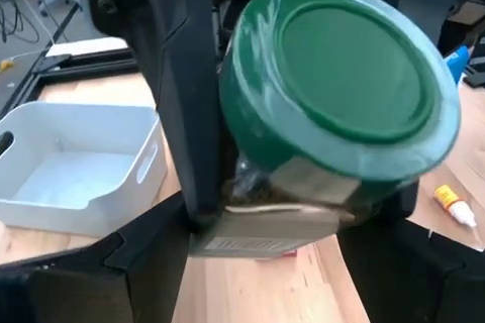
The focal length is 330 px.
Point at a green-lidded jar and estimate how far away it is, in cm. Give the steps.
Position in the image: (338, 93)
Edges: (220, 85), (459, 116)
Apparent span = sqrt((459 - 220)^2 + (116 - 85)^2) = 241 px
Real span: about 4.6 cm
Distance = focal length * real span / apparent span = 330 * 4.6 / 241 = 6.3 cm
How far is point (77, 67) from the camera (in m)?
0.624
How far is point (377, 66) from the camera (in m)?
0.063
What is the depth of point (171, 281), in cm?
8.4
